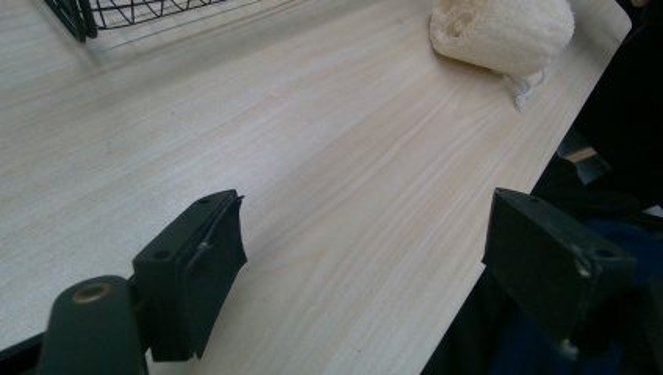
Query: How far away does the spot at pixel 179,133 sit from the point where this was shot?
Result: 15.0 centimetres.
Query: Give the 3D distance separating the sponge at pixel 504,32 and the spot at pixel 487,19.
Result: 1.4 centimetres.
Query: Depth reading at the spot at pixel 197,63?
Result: 16.6 centimetres.
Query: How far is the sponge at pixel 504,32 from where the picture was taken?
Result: 21.7 centimetres.
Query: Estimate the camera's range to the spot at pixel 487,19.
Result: 21.5 centimetres.
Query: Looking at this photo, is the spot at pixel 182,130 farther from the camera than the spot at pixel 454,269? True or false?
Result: False.
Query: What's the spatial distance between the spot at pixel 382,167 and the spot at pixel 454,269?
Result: 6.7 centimetres.
